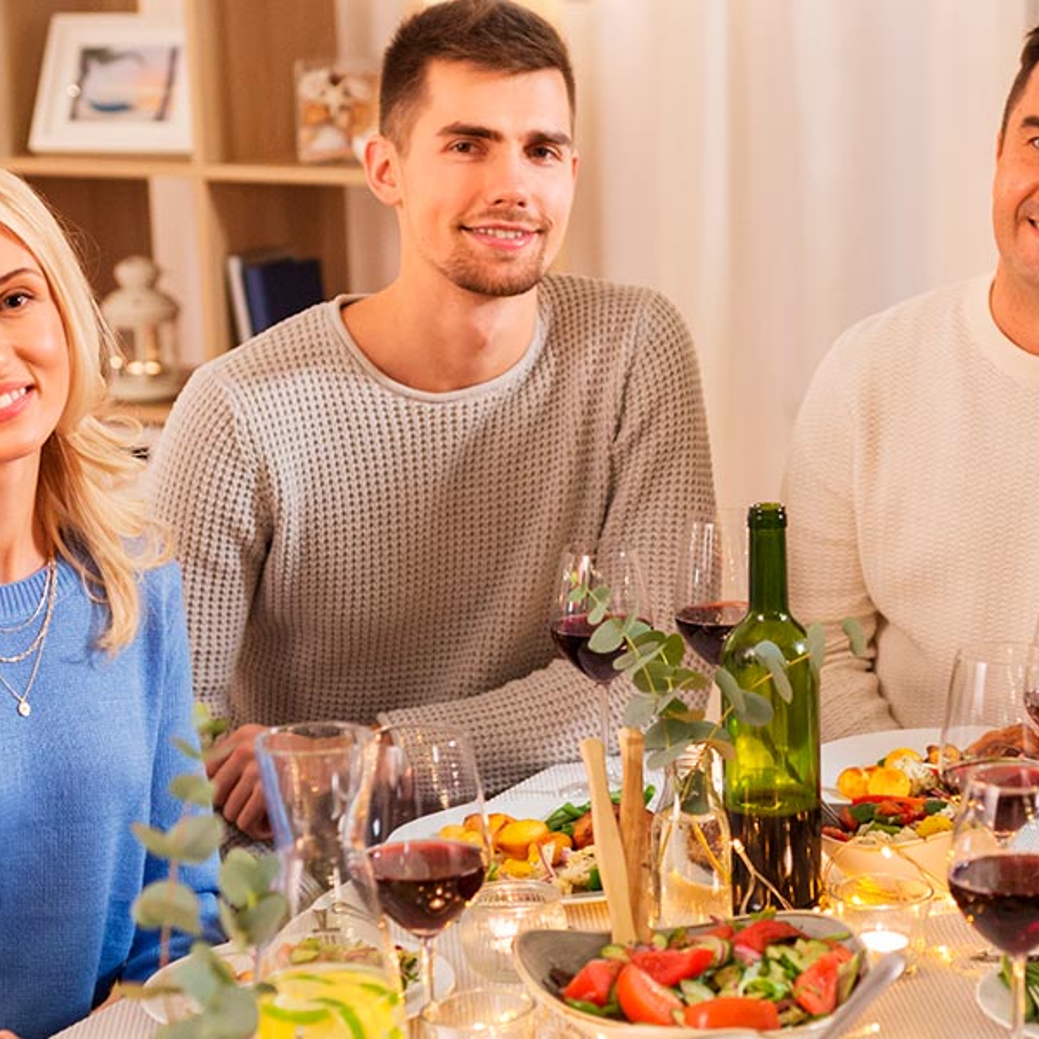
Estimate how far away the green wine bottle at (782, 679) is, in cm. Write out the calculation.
Edge pixels: (775, 503), (772, 908)
Real span ≈ 29.7 cm
Apparent span = √((775 - 772)² + (908 - 503)²) = 405 px
Focal length ≈ 2390 px
Depth = focal length · real span / apparent span = 2390 · 29.7 / 405 = 175.3 cm
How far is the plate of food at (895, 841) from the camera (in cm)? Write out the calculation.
Edge pixels: (828, 841), (950, 841)
Real span ≈ 9.5 cm
Apparent span = 950 - 828 = 122 px
Depth = focal length · real span / apparent span = 2390 · 9.5 / 122 = 186.1 cm
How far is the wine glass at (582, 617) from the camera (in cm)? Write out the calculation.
Edge pixels: (620, 553), (597, 685)
Real span ≈ 10.8 cm
Apparent span = √((620 - 597)² + (685 - 553)²) = 134 px
Depth = focal length · real span / apparent span = 2390 · 10.8 / 134 = 192.6 cm
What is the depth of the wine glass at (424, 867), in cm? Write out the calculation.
Edge pixels: (427, 723), (427, 1007)
Real span ≈ 17.1 cm
Apparent span = 1007 - 723 = 284 px
Depth = focal length · real span / apparent span = 2390 · 17.1 / 284 = 143.9 cm
